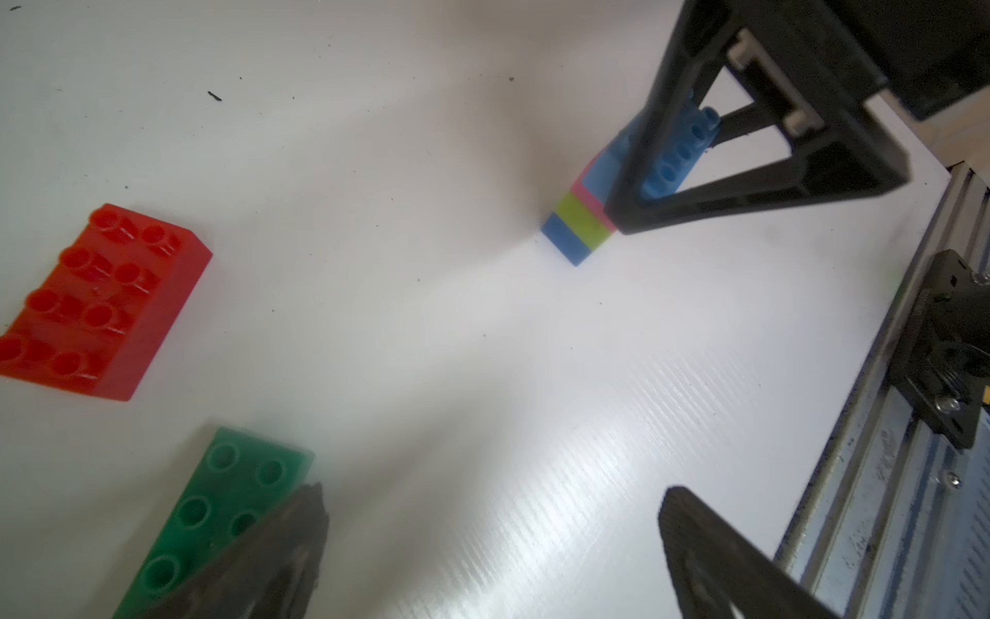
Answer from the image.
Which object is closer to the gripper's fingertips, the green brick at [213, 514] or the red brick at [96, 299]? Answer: the green brick
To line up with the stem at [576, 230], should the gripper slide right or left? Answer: right
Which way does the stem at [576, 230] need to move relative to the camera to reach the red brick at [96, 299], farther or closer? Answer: closer
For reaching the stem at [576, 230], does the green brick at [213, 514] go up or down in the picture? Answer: up
